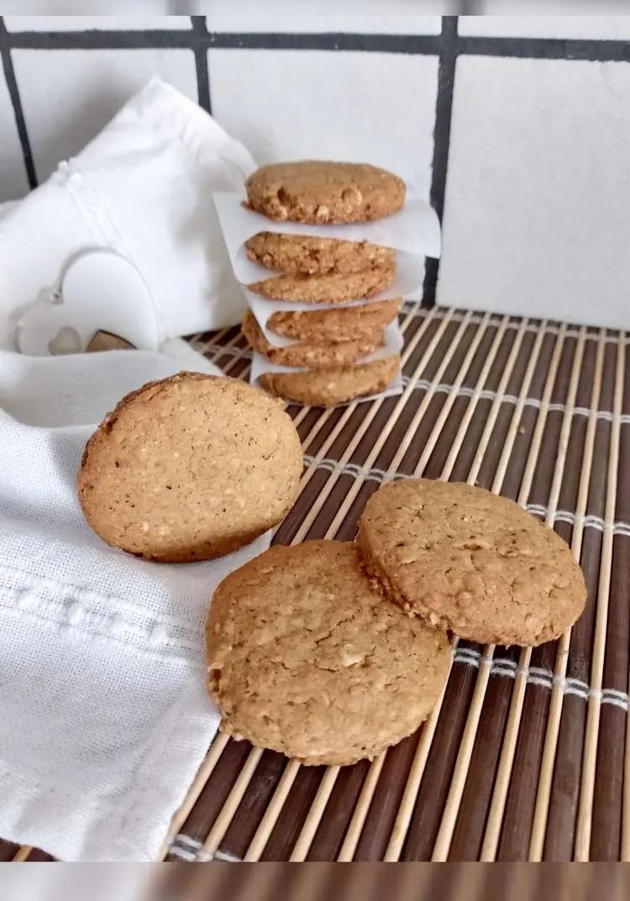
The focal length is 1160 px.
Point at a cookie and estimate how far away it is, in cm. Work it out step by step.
Location: (317, 658)
Opposite edges: (213, 602), (427, 713)
Span in pixels = √((427 − 213)² + (713 − 602)²) = 241 px
Actual span ≈ 6.2 cm
Depth = focal length × actual span ÷ span in pixels = 1160 × 6.2 ÷ 241 = 29.8 cm
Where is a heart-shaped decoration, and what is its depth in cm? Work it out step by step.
Location: (91, 308)
Opposite edges: (17, 334), (147, 288)
Span in pixels = √((147 − 17)² + (334 − 288)²) = 138 px
Actual span ≈ 5.0 cm
Depth = focal length × actual span ÷ span in pixels = 1160 × 5.0 ÷ 138 = 42.0 cm
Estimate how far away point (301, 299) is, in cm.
38.8
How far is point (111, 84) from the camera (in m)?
0.485
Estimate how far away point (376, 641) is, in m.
0.302
